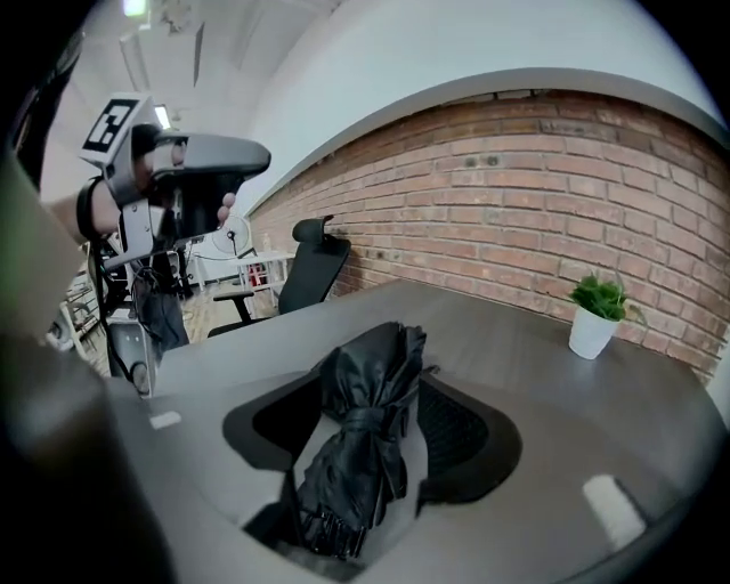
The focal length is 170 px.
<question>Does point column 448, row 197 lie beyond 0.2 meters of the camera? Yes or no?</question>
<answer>yes</answer>
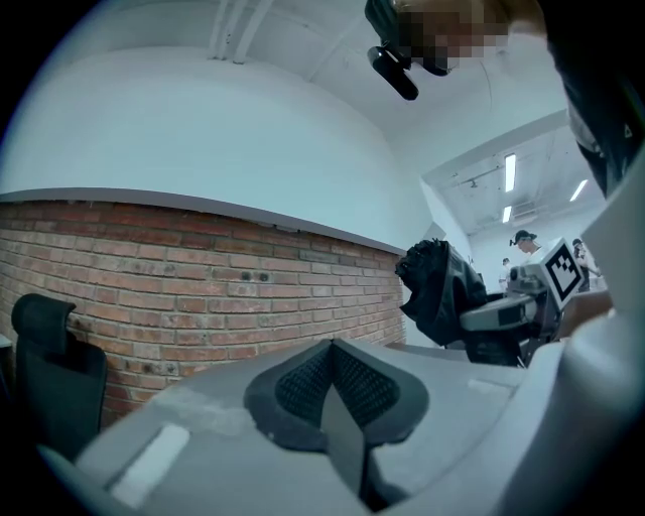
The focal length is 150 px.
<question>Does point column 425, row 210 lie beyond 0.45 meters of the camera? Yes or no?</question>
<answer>yes</answer>
